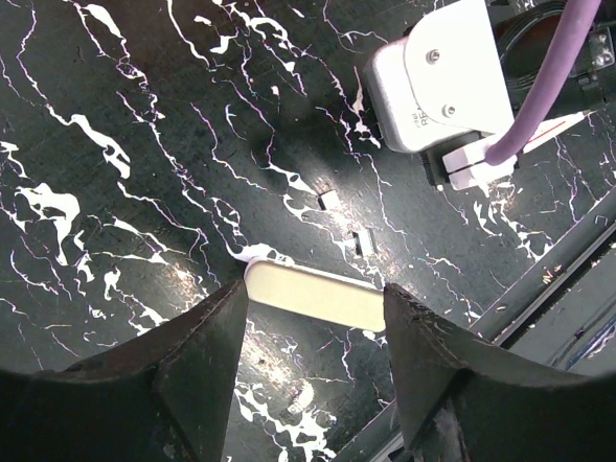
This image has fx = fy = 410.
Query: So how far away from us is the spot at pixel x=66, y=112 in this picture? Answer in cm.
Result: Roughly 27.8 cm.
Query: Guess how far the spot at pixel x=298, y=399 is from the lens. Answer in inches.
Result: The depth is 12.9 in.
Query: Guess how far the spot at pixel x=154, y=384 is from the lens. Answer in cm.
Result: It's about 6.9 cm away.
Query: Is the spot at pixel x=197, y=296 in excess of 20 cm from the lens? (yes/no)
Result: Yes.
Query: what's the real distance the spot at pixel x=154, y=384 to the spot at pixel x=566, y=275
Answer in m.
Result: approx 0.413 m
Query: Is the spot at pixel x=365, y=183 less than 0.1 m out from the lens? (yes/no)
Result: No.
